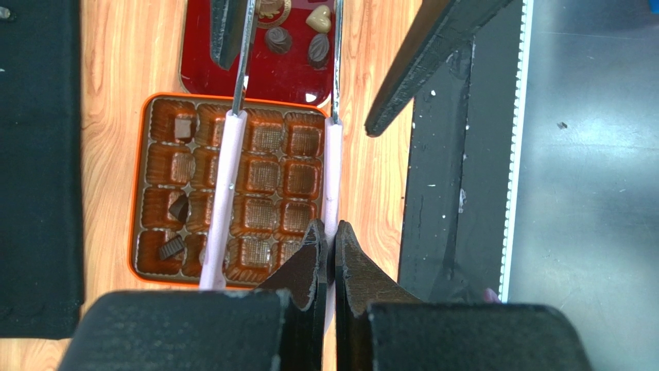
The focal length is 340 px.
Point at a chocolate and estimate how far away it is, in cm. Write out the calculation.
Pixel: (278, 36)
Edges: (267, 46), (289, 35)
Span in pixels = √((289 - 267)² + (46 - 35)²) = 25 px
True span ≈ 2.7 cm
Distance = focal length × true span / span in pixels = 340 × 2.7 / 25 = 36.7 cm
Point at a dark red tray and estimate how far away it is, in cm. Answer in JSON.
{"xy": [284, 80], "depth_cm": 37.7}
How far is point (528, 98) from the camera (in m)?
0.39
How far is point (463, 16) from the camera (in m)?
0.09
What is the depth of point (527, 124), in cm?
38.4
